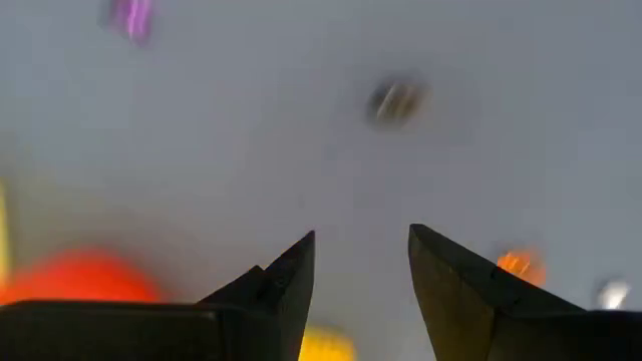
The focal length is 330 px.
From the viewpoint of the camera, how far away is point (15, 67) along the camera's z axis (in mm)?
176

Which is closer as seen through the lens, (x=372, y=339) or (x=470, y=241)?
(x=470, y=241)

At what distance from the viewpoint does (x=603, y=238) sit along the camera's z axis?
0.17 metres

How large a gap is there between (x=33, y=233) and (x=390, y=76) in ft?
0.81

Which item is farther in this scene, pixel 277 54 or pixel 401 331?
pixel 401 331

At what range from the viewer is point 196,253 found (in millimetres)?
203

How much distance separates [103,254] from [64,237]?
0.092 ft

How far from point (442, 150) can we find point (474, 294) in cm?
10.8

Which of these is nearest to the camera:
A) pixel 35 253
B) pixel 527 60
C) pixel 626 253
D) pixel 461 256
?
pixel 461 256

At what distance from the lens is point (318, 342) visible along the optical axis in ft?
0.68

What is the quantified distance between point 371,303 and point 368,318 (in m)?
0.01

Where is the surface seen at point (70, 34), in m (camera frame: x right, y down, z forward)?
(-0.131, -0.077, 0.166)

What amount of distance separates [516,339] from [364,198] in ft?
0.41

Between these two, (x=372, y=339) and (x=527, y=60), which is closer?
(x=527, y=60)

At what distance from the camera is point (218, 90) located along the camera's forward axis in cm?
16.6

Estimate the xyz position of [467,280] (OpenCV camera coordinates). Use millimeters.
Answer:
(30, 20, 68)

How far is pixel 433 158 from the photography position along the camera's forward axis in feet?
0.54

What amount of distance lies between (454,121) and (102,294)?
0.25 m

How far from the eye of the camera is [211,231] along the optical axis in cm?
19.6

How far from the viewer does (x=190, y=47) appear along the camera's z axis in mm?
161

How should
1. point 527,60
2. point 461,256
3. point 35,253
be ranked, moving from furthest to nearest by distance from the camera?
point 35,253, point 527,60, point 461,256

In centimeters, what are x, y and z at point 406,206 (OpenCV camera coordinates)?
(4.5, 1.2, 17.5)

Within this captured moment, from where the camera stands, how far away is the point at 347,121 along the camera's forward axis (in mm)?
163
